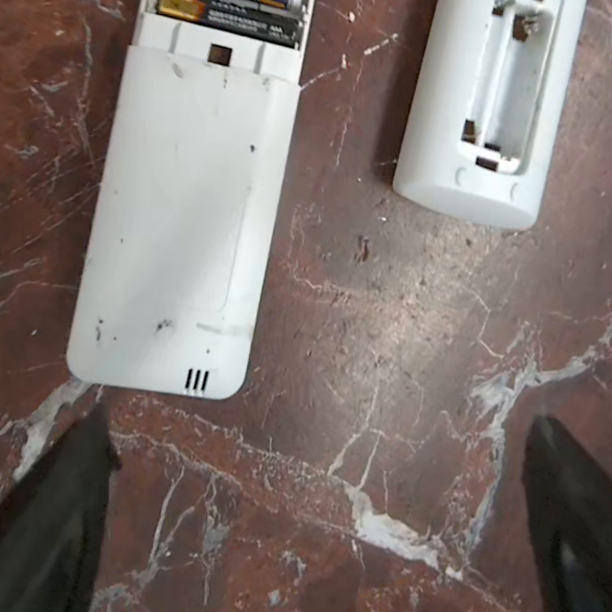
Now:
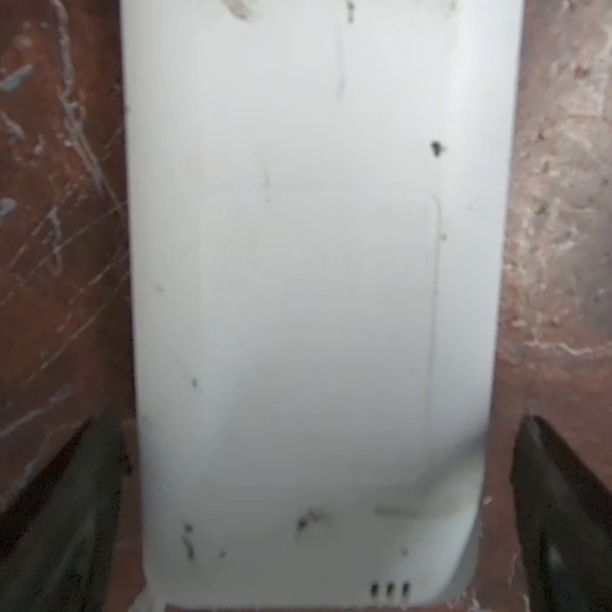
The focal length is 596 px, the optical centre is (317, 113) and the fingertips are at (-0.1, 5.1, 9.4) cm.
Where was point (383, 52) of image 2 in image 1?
[235, 103]
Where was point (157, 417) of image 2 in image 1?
[97, 259]
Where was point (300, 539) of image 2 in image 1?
[157, 335]
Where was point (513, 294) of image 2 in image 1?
[285, 247]
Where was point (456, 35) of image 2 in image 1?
[268, 102]
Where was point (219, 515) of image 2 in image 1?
[118, 314]
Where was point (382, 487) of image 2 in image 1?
[202, 311]
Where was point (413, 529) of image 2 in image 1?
[214, 339]
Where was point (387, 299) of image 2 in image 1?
[221, 215]
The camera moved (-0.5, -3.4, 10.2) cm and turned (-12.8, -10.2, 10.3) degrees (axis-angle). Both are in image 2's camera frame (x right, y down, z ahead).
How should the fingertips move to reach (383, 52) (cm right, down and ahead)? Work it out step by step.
In image 1: (235, 103)
Lens distortion: small
With the camera's turn undone = (235, 103) rotated by (12.8, 10.2, -10.3) degrees = (328, -26)
Shift in y = -26 - 52 = -78 px
Pixels from centre = -26 - 113 = -139 px
Depth = (focal length × move down - pixels from centre × move ahead) / shift = (596 × (-3.4) - (-139) × 10.2) / (-78) = (-2026.4 - (-1417.8)) / (-78) = -608.6 / (-78) = 7.8 cm
Right of the camera = (x - centre x) × depth / focal length = (383 - 317) × 7.8 / 596 = 0.9 cm
Down from the camera = (y - centre y) × depth / focal length = (52 - 113) × 7.8 / 596 = -0.8 cm
Offset = (right, down, depth) - fingertips = (0.9, -0.8, 7.8) - (-0.1, 5.1, 9.4) = (1.0, -5.9, -1.6) cm
Between the fingers? no
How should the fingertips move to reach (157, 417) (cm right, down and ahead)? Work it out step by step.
In image 1: (97, 259)
Lens distortion: small
With the camera's turn undone = (97, 259) rotated by (12.8, 10.2, -10.3) degrees = (232, 145)
Shift in y = 145 - 417 = -272 px
Pixels from centre = 145 - 113 = 32 px
Depth = (focal length × move down - pixels from centre × move ahead) / shift = (596 × (-3.4) - 32 × 10.2) / (-272) = (-2026.4 - 326.4) / (-272) = -2352.8 / (-272) = 8.7 cm
Right of the camera ≈ -2.3 cm
Down from the camera ≈ 4.2 cm
Offset = (right, down, depth) - fingertips = (-2.3, 4.2, 8.7) - (-0.1, 5.1, 9.4) = (-2.2, -0.9, -0.7) cm
Between the fingers? maybe
